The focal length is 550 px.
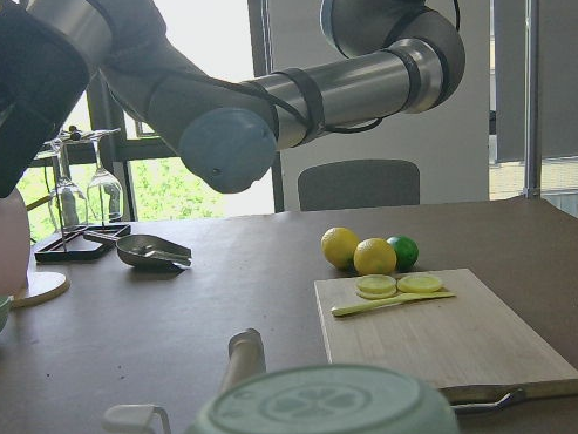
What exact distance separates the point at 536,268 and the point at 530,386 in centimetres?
38.3

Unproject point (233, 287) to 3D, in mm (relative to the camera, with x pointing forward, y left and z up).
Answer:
(891, 90, -116)

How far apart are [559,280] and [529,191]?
23.19 inches

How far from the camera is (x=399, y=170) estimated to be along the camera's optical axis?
1930 millimetres

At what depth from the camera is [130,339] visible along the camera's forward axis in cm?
72.8

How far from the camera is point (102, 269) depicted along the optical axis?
104.9 centimetres

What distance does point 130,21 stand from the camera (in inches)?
18.11

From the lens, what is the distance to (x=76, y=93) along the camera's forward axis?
434 mm

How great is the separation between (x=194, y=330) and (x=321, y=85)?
0.382m

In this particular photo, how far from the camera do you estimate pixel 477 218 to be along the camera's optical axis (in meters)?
1.186

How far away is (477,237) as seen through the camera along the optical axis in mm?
1053

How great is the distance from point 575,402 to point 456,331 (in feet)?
0.520

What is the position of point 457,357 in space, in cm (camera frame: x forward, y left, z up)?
(59.5, -18.3, -15.2)

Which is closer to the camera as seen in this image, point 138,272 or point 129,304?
point 129,304

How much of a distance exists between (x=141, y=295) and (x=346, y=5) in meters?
0.542

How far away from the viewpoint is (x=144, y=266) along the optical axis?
3.323 feet

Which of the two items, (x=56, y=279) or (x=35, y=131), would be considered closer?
(x=35, y=131)

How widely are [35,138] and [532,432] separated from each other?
48.0 centimetres

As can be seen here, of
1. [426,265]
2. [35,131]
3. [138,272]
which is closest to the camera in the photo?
[35,131]

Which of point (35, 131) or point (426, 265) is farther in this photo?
point (426, 265)

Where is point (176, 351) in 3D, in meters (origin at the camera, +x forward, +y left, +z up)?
(0.687, 0.141, -0.168)

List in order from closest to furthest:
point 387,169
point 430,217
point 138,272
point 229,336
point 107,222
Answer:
point 229,336
point 138,272
point 430,217
point 107,222
point 387,169

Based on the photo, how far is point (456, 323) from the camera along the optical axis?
0.674 meters
